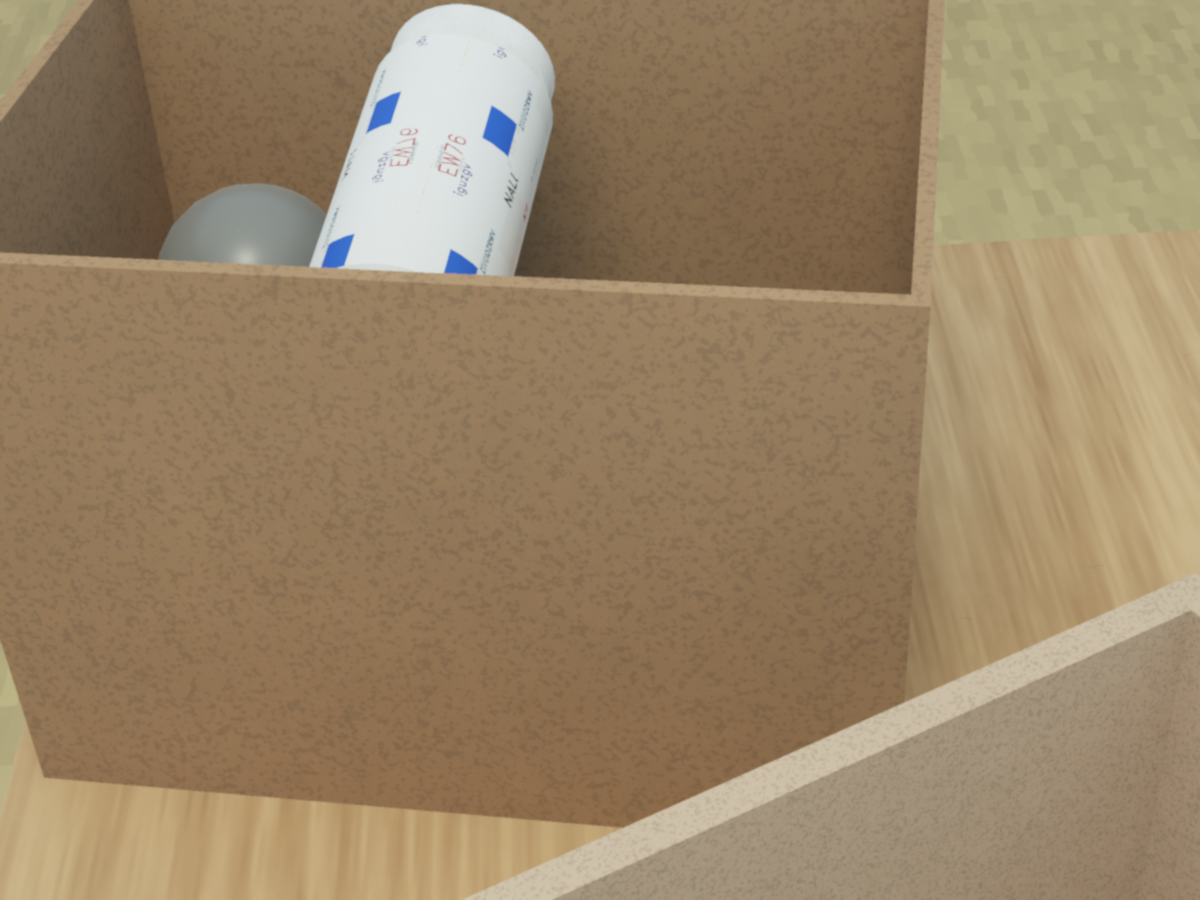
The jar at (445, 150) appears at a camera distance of 63.1 cm.
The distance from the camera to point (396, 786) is 69.6 cm.
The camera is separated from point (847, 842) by 49.9 cm.
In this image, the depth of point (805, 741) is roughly 65.2 cm.
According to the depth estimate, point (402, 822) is 69.8 cm from the camera.
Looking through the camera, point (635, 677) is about 64.6 cm away.
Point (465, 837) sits 69.2 cm from the camera.
